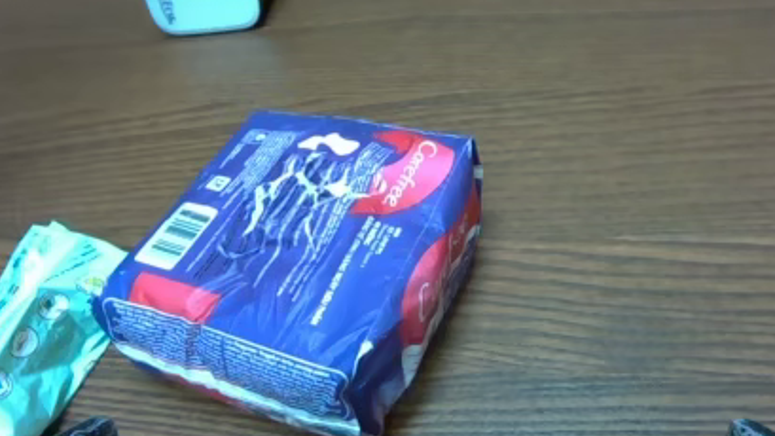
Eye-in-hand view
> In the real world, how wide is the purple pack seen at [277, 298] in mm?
119 mm
